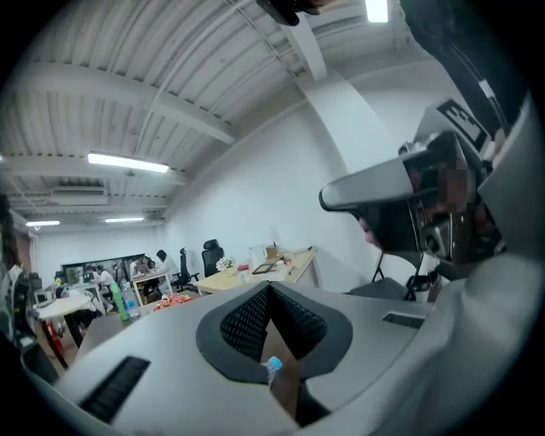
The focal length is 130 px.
Question: Which one is farther, camera-wise: the spot at pixel (339, 257) or the spot at pixel (204, 283)? Answer in a sentence.
Answer: That would be the spot at pixel (339, 257).

Question: Quick one: the spot at pixel (179, 277) nearer the lens than the spot at pixel (247, 241)? (yes/no)
Answer: no

Question: Quick one: depth of the spot at pixel (222, 119), in meters? Tell me briefly.
Answer: About 1.84 m from the camera.

Question: Could you estimate how far the spot at pixel (266, 220) is from the camera, in meters? Tell me briefly.
Answer: Roughly 1.90 m.

Question: How far does the camera sit from the spot at pixel (272, 170), in meters? Tell me briefly.
Answer: Approximately 1.83 m.

